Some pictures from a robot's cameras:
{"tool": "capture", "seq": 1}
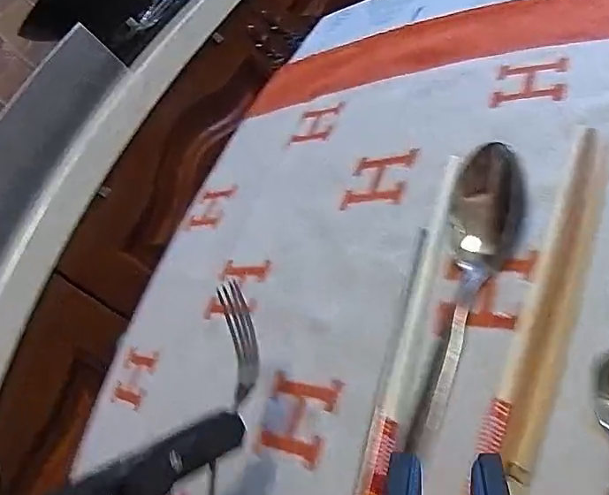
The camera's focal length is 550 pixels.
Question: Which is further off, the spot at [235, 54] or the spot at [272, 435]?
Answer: spot at [235, 54]

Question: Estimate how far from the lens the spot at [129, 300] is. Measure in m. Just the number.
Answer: 0.554

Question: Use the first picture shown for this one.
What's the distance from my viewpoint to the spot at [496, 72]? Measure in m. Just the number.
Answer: 0.322

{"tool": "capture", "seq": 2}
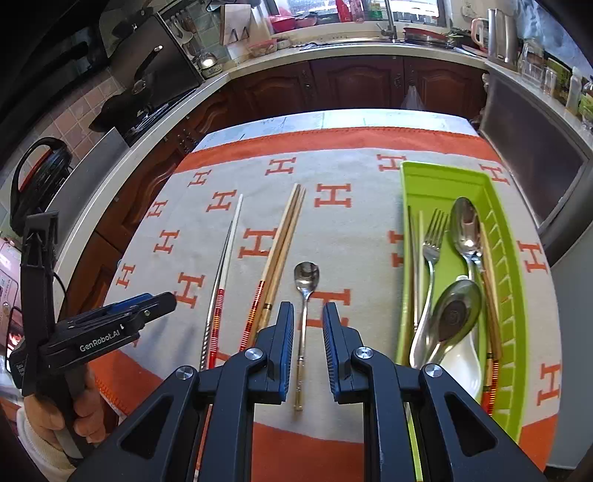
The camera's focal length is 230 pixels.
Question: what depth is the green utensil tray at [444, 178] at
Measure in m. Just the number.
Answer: 0.224

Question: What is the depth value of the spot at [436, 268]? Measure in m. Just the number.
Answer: 0.202

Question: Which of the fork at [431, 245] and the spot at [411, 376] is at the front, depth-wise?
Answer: spot at [411, 376]

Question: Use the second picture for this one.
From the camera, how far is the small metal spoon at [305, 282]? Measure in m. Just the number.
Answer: 0.221

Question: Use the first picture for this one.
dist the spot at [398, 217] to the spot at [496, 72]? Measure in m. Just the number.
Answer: 0.123

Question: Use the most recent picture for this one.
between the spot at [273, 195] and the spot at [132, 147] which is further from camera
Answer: spot at [132, 147]

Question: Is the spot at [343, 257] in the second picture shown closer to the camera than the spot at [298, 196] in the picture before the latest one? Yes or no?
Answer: Yes

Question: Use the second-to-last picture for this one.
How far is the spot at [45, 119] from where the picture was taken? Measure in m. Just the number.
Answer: 0.531

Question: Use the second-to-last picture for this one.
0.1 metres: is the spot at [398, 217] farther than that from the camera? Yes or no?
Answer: Yes

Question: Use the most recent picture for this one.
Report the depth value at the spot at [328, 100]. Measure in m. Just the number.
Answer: 0.791

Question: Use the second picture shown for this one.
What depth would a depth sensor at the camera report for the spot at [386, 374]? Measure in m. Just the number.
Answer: 0.067

